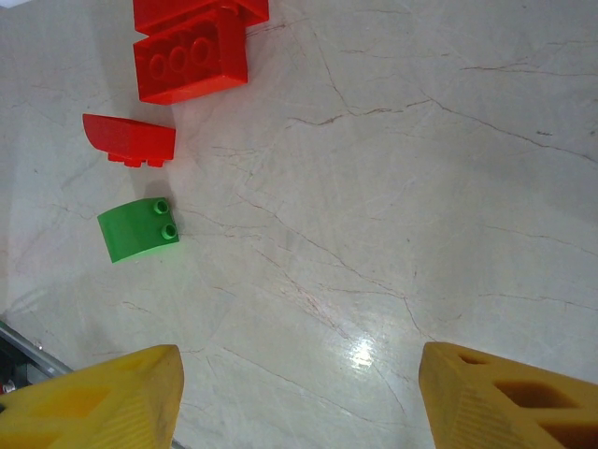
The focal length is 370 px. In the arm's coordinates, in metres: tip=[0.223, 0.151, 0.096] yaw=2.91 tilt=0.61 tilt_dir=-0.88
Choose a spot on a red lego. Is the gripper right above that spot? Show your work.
Red lego: pixel (132, 142)
Spot straight below the gripper: (392, 283)
Error right in the image ≈ -0.138 m
Error up in the image ≈ 0.071 m
Image right, in the arm's axes = (cos(yaw), sin(yaw)) = (cos(2.91), sin(2.91)) = (-0.973, 0.230)
Image up, in the arm's axes = (-sin(yaw), cos(yaw)) = (-0.230, -0.973)
Move = error right × image right + error up × image up = -0.138 × (-0.973, 0.230) + 0.071 × (-0.230, -0.973) = (0.118, -0.101) m
Goal = tip + move = (0.223, 0.151) + (0.118, -0.101) = (0.341, 0.050) m
Length of the move = √(0.118² + (-0.101)²) = 0.155 m
Lined up (within 0.02 m)? 0.155 ≥ 0.02, so no
